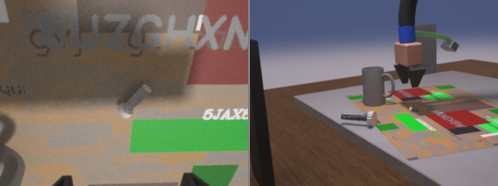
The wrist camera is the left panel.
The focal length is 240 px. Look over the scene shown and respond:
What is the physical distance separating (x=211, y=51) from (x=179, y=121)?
67mm

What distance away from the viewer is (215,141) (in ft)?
0.77

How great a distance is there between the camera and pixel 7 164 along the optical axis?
0.549 ft

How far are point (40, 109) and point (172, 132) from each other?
11.7cm

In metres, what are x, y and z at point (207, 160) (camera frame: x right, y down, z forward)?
(0.085, 0.068, 0.249)

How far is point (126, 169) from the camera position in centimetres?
24.6

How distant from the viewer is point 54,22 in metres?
0.16

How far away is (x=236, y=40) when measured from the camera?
0.18m

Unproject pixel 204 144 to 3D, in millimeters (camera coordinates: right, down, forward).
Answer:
(77, 50, 235)

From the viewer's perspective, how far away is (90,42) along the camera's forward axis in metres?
0.17

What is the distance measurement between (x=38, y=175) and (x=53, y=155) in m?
0.03

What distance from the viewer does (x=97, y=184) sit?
258mm

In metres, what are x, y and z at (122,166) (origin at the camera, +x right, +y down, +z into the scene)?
(-0.001, 0.074, 0.244)

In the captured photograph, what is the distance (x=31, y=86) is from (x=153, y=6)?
0.343 feet

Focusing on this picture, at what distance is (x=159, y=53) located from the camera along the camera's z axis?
176 mm

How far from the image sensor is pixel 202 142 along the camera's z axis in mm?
233
